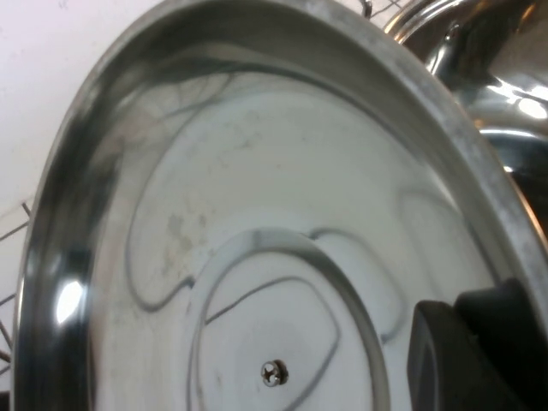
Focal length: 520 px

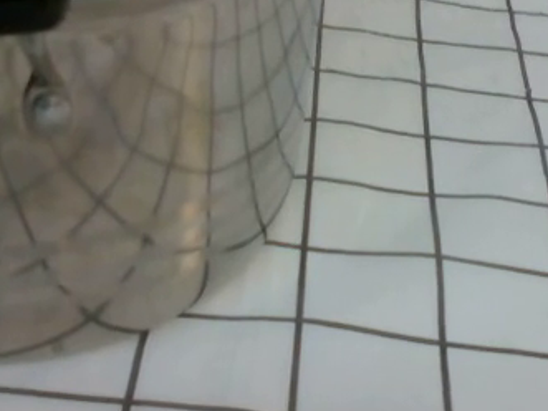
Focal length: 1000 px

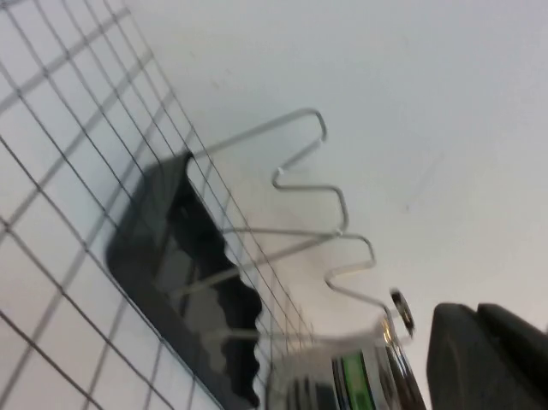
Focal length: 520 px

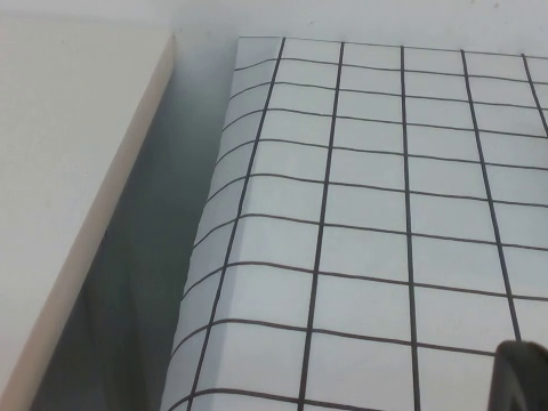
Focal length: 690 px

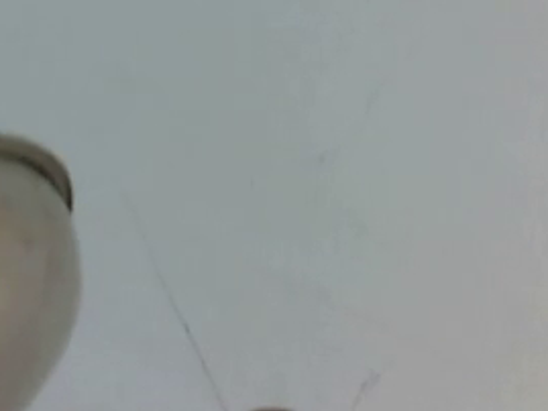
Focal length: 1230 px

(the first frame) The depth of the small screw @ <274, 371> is 183 millimetres.
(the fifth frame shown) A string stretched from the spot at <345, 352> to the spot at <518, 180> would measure 99 millimetres.
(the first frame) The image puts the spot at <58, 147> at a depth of 202 millimetres.
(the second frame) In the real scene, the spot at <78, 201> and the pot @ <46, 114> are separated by 31 millimetres, point to point.
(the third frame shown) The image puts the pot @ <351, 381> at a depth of 571 millimetres.
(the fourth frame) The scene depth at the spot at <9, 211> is 369 millimetres.
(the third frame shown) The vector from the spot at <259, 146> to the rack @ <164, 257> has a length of 235 millimetres.
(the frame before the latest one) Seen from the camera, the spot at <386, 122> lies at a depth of 465 millimetres.
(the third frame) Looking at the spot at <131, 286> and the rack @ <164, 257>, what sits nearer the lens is the spot at <131, 286>.
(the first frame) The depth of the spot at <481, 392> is 76 millimetres.
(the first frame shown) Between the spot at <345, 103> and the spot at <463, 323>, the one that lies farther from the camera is the spot at <345, 103>.
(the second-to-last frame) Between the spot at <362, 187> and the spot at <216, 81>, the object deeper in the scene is the spot at <216, 81>.
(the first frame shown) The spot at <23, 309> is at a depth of 210 millimetres.
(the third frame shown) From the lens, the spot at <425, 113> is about 585 millimetres away.
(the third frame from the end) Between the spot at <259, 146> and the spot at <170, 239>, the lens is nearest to the spot at <170, 239>.
